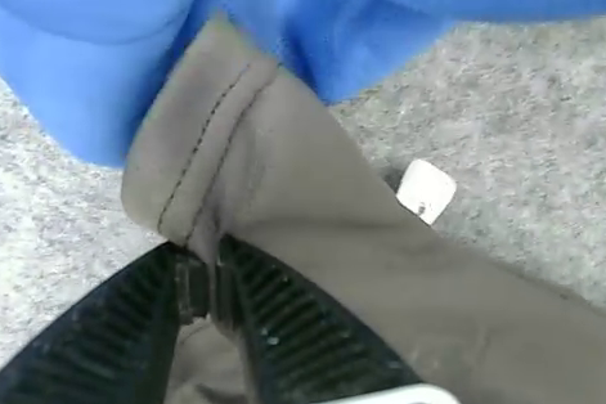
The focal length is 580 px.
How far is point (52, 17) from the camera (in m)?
0.106
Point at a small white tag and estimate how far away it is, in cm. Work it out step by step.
Position in the image: (426, 191)
Edges: (402, 175), (446, 205)
Span in the image = √((446 - 402)² + (205 - 175)²) = 53 px
Physical span ≈ 1.6 cm
Distance = focal length × physical span / span in the image = 580 × 1.6 / 53 = 17.5 cm
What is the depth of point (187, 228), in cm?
12.8
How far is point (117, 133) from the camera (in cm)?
12.8
